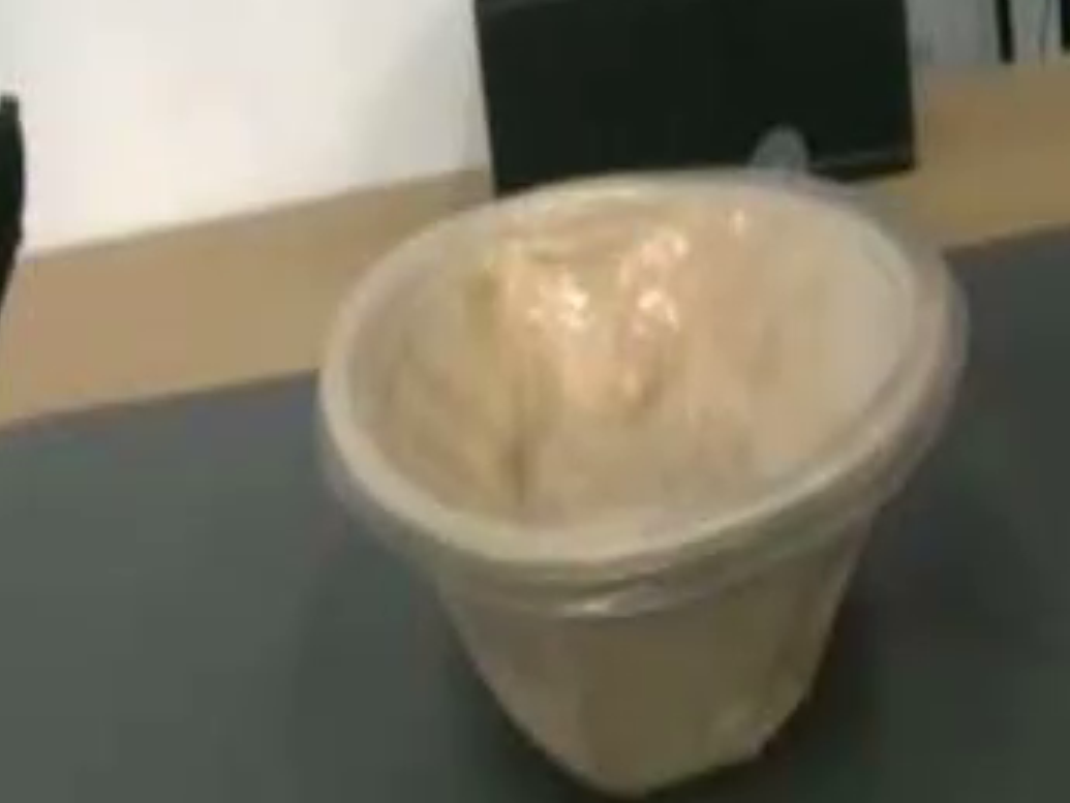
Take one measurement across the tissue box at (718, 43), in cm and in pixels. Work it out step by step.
Real size ≈ 19.1 cm
Opposite edges: (482, 64), (905, 27)
Size in pixels = √((905 − 482)² + (64 − 27)²) = 425 px
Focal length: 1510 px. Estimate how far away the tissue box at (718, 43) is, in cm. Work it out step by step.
Depth = focal length × real size ÷ size in pixels = 1510 × 19.1 ÷ 425 = 67.9 cm
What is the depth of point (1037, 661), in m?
0.353
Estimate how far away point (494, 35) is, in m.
0.683
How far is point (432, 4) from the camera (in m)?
0.844
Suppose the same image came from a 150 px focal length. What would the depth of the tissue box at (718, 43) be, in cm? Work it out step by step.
Depth = focal length × real size ÷ size in pixels = 150 × 19.1 ÷ 425 = 6.7 cm
